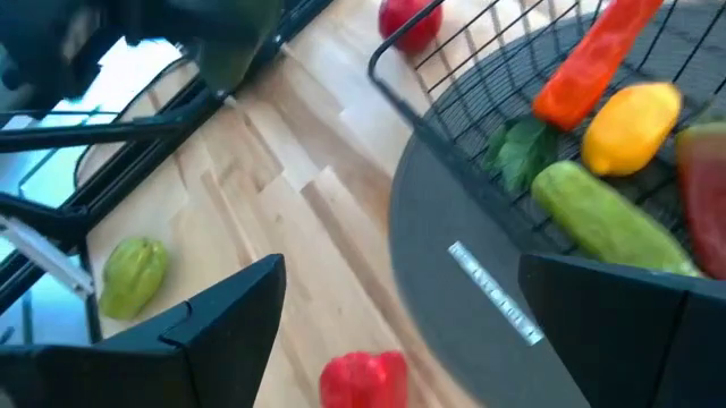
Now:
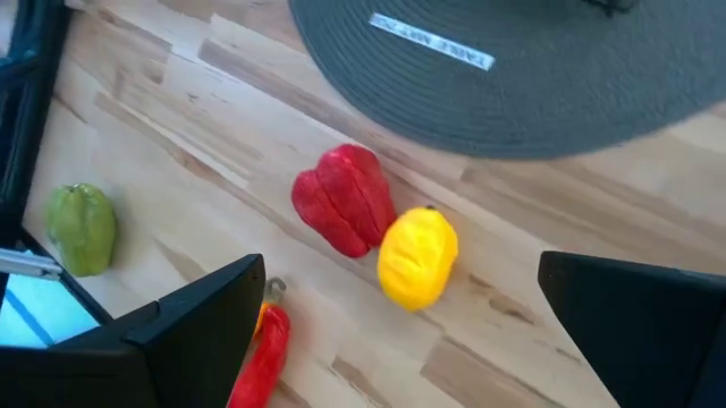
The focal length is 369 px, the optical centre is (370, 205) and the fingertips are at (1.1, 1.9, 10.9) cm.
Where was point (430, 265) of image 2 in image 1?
out of view
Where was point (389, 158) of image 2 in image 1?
[417, 369]
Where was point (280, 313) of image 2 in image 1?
out of view
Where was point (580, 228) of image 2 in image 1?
out of view
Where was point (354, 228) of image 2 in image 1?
out of view
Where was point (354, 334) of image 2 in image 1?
out of view
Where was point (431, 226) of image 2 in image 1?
out of view
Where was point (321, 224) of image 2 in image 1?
out of view
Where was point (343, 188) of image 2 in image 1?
[367, 398]
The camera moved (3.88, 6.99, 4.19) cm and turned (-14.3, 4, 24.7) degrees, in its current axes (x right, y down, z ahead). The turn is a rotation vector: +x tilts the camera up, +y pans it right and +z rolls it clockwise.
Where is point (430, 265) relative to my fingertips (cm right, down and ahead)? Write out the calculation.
Same point in image 1: out of view, so can't triangulate
Depth ≈ 22.4 cm
Right of the camera = (x - centre x) · depth / focal length = (430 - 370) · 22.4 / 369 = 3.6 cm
Down from the camera = (y - centre y) · depth / focal length = (265 - 205) · 22.4 / 369 = 3.6 cm
Offset = (right, down, depth) - fingertips = (3.6, 3.6, 22.4) - (1.1, 1.9, 10.9) = (2.5, 1.7, 11.5) cm
Would the fingertips close on that exact spot? no
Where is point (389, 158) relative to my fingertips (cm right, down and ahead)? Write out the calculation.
Same point in image 1: (417, 369)
Lens distortion: small
Corrected for the turn = (417, 369) rotated by (14.3, -4, -24.7) degrees = (430, 243)
Shift in y = 243 - 158 = 85 px
Pixels from centre = 243 - 205 = 38 px
Depth = (focal length · move down - pixels from centre · move ahead) / shift = (369 · 6.99 - 38 · 4.19) / 85 = (2579.31 - 159.22) / 85 = 2420.09 / 85 = 28.5 cm
Right of the camera = (x - centre x) · depth / focal length = (389 - 370) · 28.5 / 369 = 1.5 cm
Down from the camera = (y - centre y) · depth / focal length = (158 - 205) · 28.5 / 369 = -3.6 cm
Offset = (right, down, depth) - fingertips = (1.5, -3.6, 28.5) - (1.1, 1.9, 10.9) = (0.4, -5.5, 17.6) cm
Would the fingertips close on that exact spot? no
